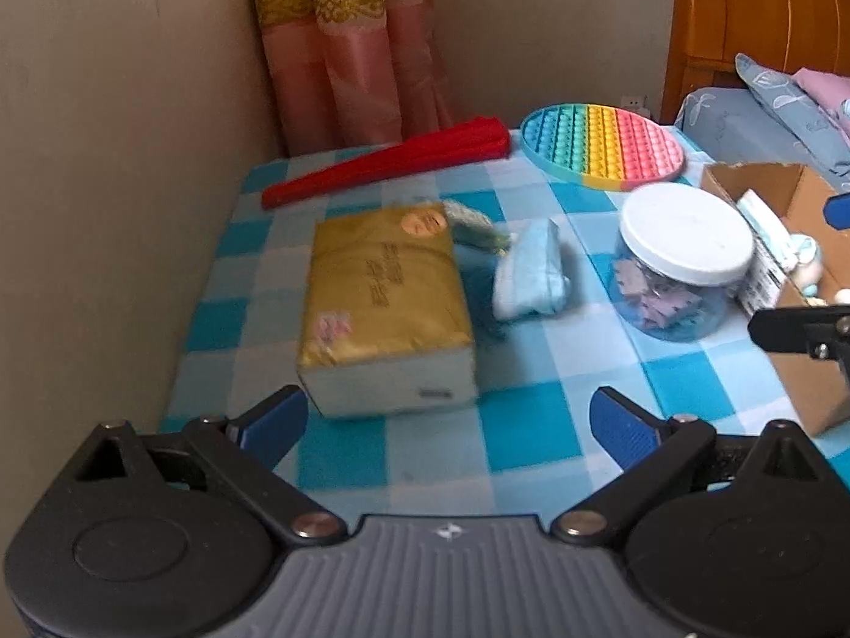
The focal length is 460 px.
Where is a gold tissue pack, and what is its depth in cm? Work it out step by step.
Pixel: (386, 301)
Edges: (301, 321), (465, 300)
Apparent size = √((465 − 301)² + (321 − 300)²) = 165 px
True size ≈ 9.4 cm
Distance from the camera = focal length × true size / apparent size = 460 × 9.4 / 165 = 26.2 cm
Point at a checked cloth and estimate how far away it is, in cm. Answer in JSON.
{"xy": [515, 423], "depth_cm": 26.1}
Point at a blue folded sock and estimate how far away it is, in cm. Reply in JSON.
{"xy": [530, 273], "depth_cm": 31.1}
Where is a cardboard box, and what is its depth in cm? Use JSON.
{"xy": [820, 264], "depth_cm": 28.1}
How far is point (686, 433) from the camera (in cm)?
8.1
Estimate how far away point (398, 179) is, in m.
0.468
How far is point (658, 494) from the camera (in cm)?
6.4
